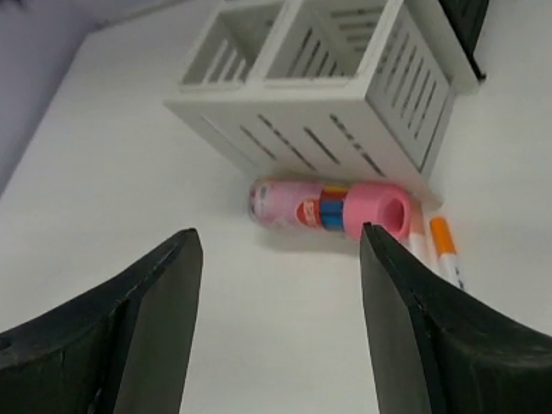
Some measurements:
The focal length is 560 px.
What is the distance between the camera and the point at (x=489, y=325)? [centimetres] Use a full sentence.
The camera depth at the point at (x=489, y=325) is 8.2 cm.
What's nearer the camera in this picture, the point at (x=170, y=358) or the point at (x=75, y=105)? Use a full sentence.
Out of the point at (x=170, y=358) and the point at (x=75, y=105), closest to the camera is the point at (x=170, y=358).
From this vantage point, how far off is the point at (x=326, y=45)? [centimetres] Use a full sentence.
The camera depth at the point at (x=326, y=45) is 40.9 cm.
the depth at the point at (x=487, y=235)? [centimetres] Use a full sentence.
The camera depth at the point at (x=487, y=235) is 36.7 cm.
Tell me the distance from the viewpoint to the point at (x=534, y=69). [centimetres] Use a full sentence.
Relative to the camera, the point at (x=534, y=69) sits at a depth of 40.4 cm.
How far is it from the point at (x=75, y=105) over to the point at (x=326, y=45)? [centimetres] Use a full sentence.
The direct distance between the point at (x=75, y=105) and the point at (x=326, y=45) works out to 54.8 cm.
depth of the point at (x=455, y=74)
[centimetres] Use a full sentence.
Relative to the camera, the point at (x=455, y=74) sits at a depth of 41.5 cm.
